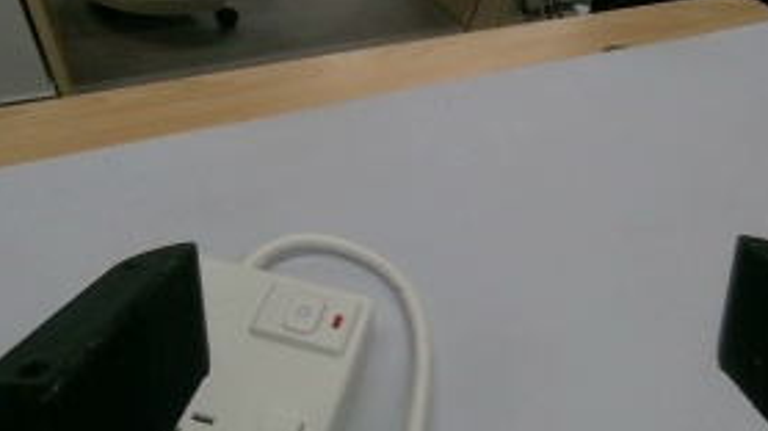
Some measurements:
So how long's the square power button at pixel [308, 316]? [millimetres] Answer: 37
